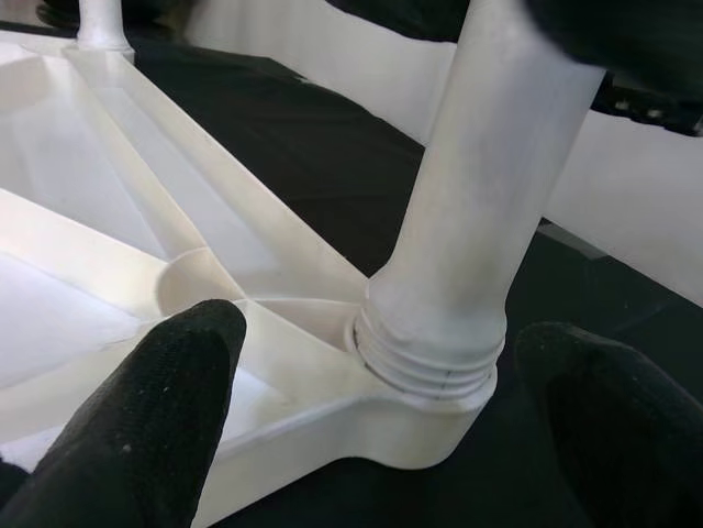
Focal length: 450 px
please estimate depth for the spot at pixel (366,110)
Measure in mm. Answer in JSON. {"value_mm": 613}
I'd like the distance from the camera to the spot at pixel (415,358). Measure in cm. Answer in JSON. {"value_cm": 14.5}
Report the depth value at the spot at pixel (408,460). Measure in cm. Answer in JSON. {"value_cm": 16.8}
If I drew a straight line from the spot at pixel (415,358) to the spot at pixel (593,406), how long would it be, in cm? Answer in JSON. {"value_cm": 7.4}
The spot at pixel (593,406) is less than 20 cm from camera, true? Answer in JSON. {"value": true}
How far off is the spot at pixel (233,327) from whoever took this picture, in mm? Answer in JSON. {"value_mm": 90}
